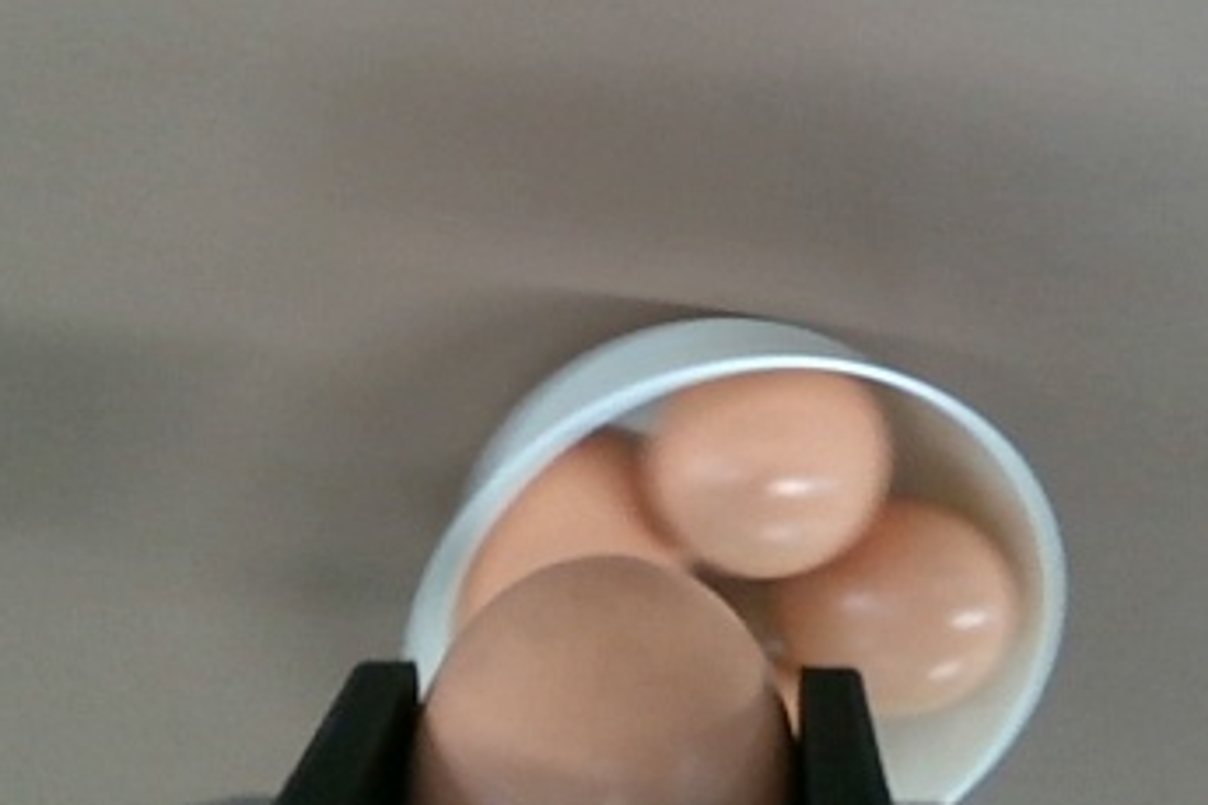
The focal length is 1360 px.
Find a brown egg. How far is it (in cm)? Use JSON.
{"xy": [768, 467], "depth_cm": 23.6}
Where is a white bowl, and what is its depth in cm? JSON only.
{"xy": [954, 460], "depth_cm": 26.1}
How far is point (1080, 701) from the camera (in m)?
0.329
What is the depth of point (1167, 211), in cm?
28.7
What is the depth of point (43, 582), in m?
0.266
